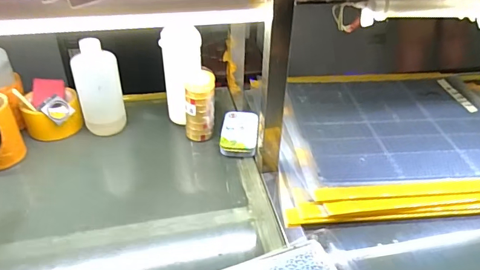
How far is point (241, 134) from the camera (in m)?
0.71
